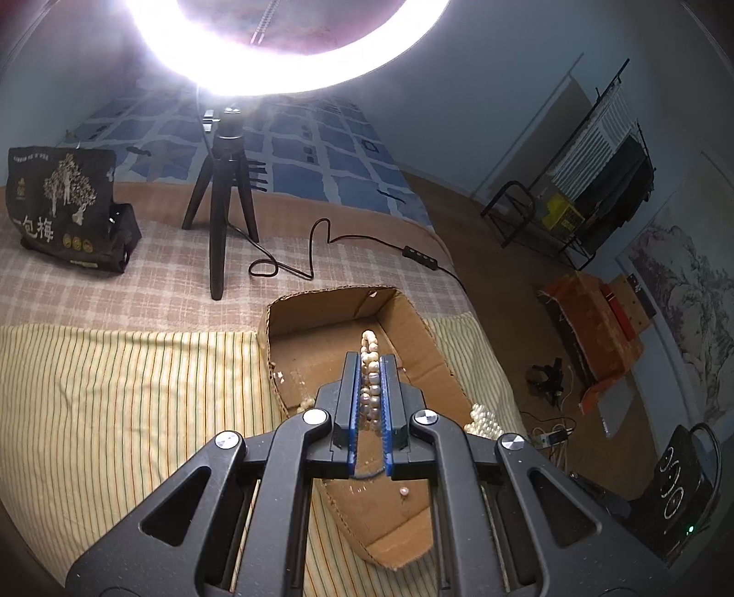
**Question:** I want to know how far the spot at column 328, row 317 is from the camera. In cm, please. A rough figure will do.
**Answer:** Roughly 32 cm

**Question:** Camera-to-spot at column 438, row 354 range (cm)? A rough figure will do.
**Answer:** Roughly 30 cm

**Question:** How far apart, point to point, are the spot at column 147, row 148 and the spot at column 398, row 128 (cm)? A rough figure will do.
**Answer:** Roughly 141 cm

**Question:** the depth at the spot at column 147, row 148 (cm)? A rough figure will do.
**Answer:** Roughly 39 cm

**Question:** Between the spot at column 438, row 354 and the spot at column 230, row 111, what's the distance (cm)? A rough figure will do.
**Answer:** Roughly 32 cm

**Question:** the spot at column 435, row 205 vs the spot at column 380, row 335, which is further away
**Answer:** The spot at column 435, row 205

